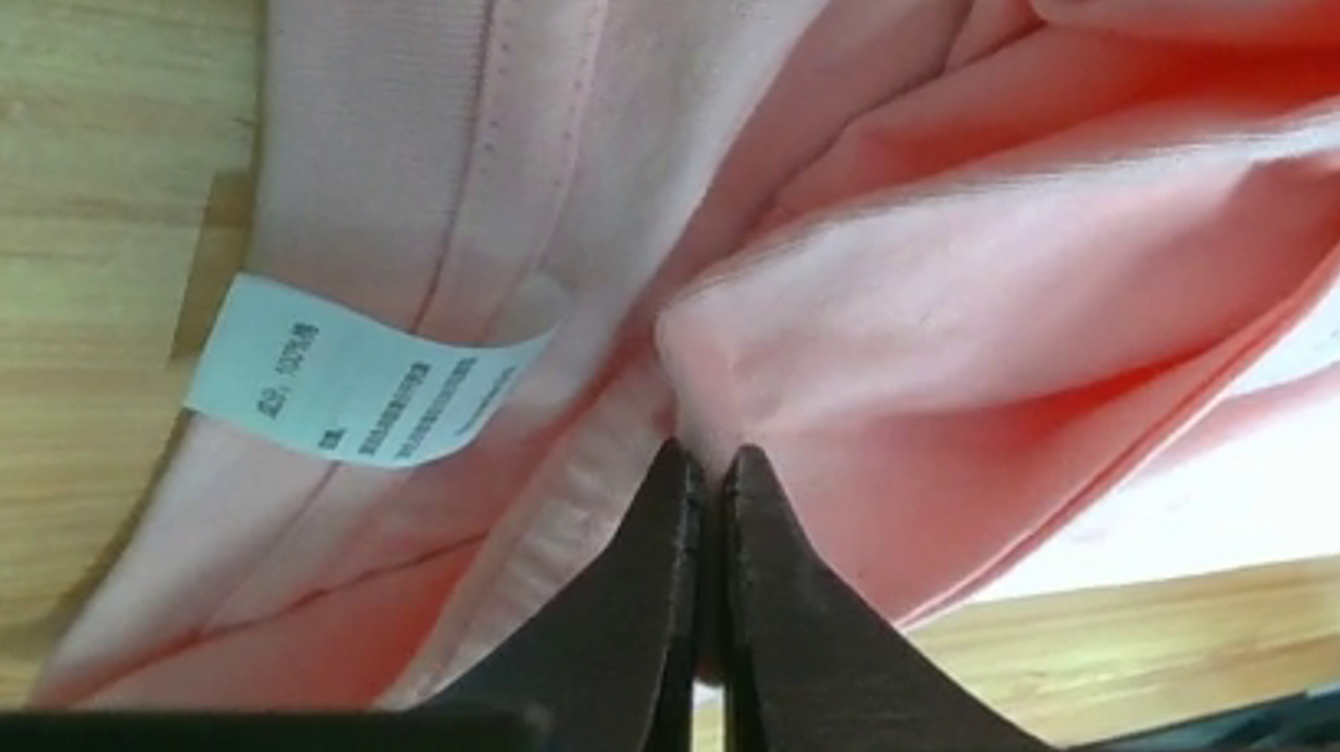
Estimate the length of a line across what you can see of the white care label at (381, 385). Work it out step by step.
True size ≈ 3.0 cm
Edge pixels: (205, 350), (495, 409)
Size in the image = √((495 - 205)² + (409 - 350)²) = 296 px
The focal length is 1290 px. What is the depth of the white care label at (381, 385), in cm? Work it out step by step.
Depth = focal length × true size / size in the image = 1290 × 3.0 / 296 = 13.1 cm
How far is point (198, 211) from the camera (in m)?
0.117
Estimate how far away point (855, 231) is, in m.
0.134
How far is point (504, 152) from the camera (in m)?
0.117
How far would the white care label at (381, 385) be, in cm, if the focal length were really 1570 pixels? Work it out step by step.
Depth = focal length × true size / size in the image = 1570 × 3.0 / 296 = 15.9 cm
